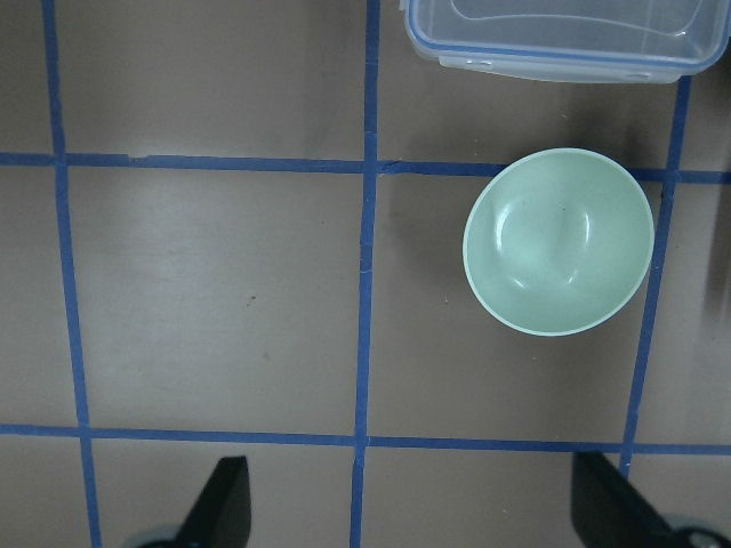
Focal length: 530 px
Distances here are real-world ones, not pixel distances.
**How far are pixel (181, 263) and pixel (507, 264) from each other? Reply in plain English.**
A straight line from pixel (181, 263) to pixel (507, 264) would be 26.7 centimeters long.

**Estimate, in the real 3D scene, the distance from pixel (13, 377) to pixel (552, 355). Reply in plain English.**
Pixel (13, 377) and pixel (552, 355) are 46.6 centimeters apart.

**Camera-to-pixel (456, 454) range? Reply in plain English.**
From where the picture was taken, pixel (456, 454) is about 47.5 centimeters away.

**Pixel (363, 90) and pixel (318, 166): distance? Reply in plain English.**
The direct distance between pixel (363, 90) and pixel (318, 166) works out to 6.7 centimeters.

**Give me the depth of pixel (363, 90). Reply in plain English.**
The camera is separated from pixel (363, 90) by 40.5 centimeters.

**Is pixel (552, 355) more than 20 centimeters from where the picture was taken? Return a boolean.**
True

